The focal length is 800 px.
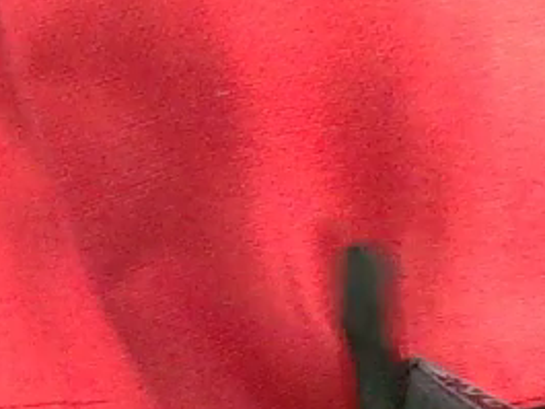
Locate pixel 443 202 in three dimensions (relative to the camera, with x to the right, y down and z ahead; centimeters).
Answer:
(3.0, 0.0, 14.7)

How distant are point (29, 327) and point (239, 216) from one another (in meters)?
0.07

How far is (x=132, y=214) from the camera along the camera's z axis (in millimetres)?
152

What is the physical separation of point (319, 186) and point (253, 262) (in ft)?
0.06

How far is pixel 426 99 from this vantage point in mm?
148

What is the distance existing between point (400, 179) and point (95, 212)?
0.187 ft

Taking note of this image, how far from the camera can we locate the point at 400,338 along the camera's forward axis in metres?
0.15

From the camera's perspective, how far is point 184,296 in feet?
0.50

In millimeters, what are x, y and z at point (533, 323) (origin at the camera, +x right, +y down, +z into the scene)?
(46, 22, 149)

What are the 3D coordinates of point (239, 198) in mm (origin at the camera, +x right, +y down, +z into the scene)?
(-6, -1, 149)

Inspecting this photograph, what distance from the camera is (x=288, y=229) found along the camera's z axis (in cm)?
14.9

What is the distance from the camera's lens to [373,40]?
0.15m

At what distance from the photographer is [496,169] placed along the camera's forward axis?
14.4 centimetres

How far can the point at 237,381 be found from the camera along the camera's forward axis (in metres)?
0.15

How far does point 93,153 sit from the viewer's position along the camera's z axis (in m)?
0.15

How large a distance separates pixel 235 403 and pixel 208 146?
0.164 ft

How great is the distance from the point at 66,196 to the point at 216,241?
31mm

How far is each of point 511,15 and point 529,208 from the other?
0.03m
